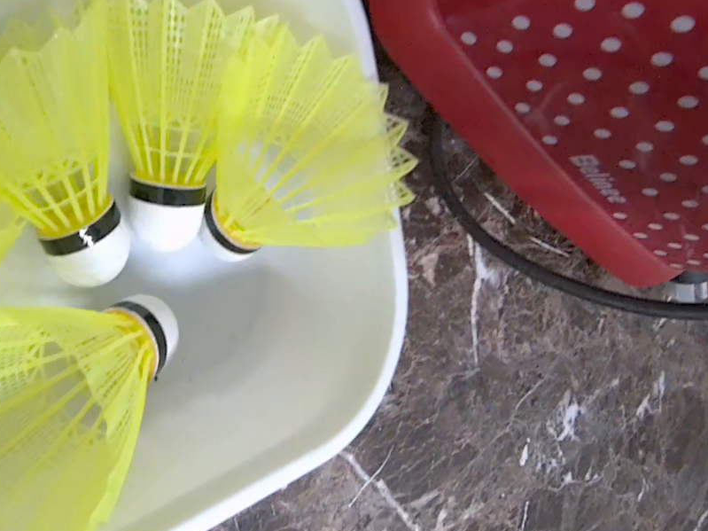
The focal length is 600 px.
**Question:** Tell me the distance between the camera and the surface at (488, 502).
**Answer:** About 0.354 m.

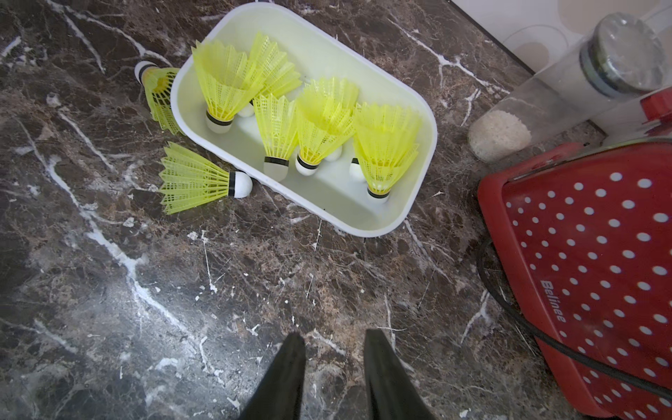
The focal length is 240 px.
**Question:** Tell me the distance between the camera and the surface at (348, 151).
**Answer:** About 0.297 m.

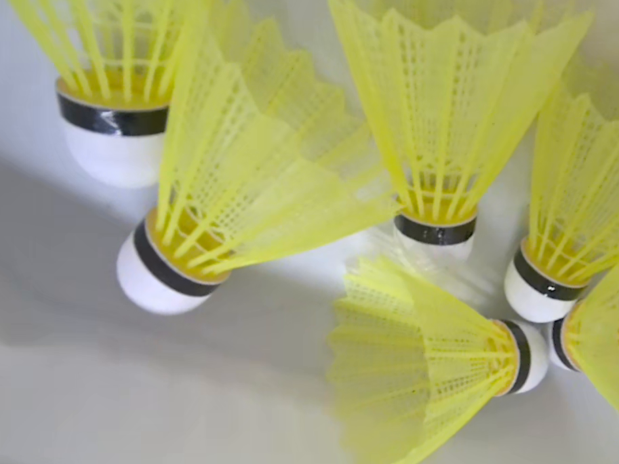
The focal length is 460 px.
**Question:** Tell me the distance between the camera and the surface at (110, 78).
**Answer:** About 0.120 m.

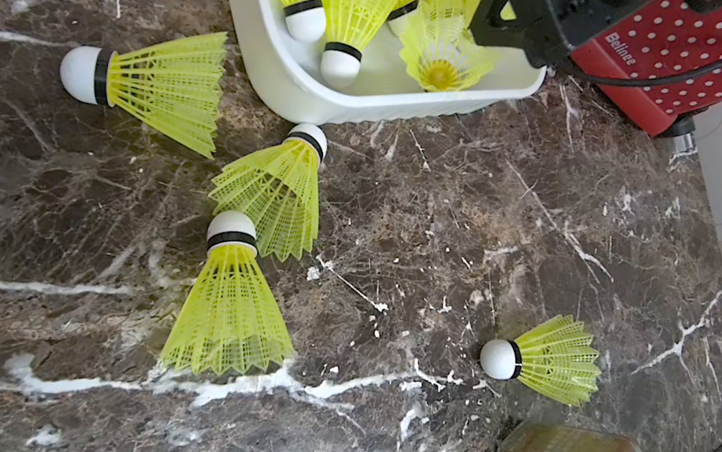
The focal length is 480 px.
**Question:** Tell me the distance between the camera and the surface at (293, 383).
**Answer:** About 0.291 m.

